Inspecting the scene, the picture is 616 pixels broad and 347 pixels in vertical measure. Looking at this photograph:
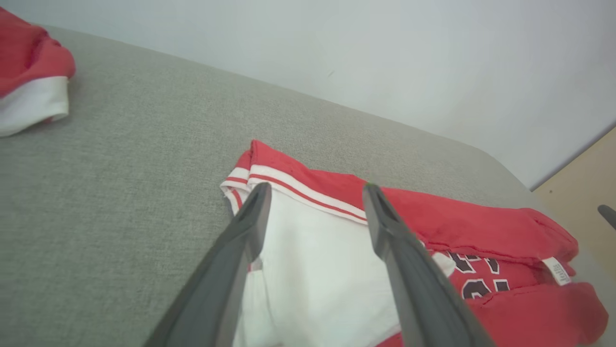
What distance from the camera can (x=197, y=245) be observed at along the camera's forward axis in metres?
0.15

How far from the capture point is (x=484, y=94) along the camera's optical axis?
68.9cm

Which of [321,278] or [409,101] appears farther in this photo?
[409,101]

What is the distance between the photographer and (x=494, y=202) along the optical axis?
1.227ft

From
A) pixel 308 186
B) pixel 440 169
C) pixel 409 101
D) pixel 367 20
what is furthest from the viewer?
pixel 409 101

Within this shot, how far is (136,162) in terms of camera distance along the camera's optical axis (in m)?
0.17

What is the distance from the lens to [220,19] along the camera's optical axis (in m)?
0.45

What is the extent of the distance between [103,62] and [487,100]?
3.021 ft

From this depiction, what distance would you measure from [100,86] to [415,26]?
609 millimetres

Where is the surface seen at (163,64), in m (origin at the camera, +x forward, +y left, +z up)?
(0.289, 0.182, 0.150)

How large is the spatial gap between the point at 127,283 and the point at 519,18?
0.90 m

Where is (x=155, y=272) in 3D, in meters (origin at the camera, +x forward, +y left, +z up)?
(0.133, 0.088, -0.052)

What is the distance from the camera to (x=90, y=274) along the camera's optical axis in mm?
120

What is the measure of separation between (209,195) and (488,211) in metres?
0.34

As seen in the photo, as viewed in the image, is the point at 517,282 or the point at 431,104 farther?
the point at 431,104

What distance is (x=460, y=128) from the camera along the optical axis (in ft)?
2.50

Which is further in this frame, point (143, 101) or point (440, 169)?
point (440, 169)

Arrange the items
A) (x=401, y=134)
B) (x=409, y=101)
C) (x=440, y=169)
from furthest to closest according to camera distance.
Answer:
(x=409, y=101)
(x=401, y=134)
(x=440, y=169)

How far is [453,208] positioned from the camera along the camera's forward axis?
276mm

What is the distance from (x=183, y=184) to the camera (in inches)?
6.86

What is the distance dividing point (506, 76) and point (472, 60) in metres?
0.15

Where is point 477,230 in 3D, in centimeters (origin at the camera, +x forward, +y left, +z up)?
(26.2, -19.6, -5.4)
